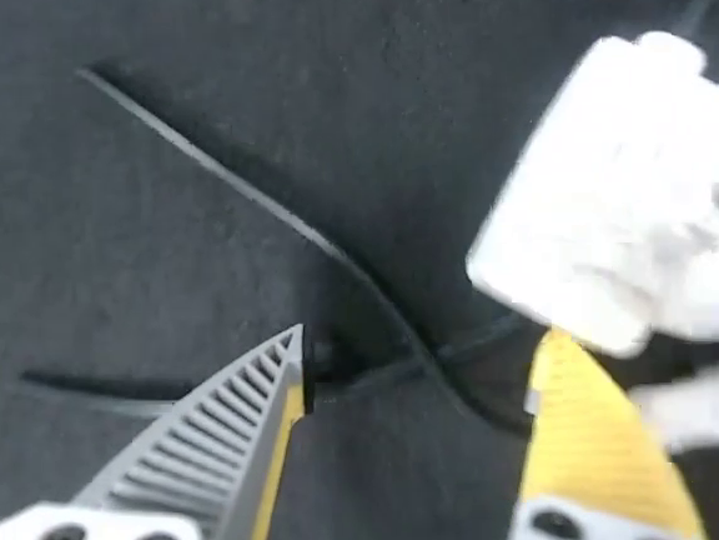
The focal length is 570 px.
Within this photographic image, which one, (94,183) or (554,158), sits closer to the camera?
(554,158)

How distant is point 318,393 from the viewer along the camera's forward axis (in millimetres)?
133

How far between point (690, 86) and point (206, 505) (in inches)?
3.96

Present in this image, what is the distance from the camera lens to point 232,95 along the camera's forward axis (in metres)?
0.121

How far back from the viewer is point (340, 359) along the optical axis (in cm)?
13.1

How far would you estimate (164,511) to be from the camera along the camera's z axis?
7.8cm

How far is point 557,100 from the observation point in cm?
11.7

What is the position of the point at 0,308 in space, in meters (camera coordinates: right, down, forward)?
(-0.085, 0.009, 0.133)

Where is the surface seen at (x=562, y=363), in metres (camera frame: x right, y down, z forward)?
(0.038, 0.018, 0.110)

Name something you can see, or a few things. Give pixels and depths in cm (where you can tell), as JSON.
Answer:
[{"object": "black cord", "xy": [266, 206]}, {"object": "white block", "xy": [608, 201], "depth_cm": 10.0}]

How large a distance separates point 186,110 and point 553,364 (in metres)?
0.092

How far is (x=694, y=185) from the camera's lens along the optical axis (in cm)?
9.8

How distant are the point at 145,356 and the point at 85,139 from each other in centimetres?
5.1

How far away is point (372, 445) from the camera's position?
134mm

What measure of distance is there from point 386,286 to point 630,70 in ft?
0.204

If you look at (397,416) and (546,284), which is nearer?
(546,284)

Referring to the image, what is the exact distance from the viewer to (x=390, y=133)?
120 mm
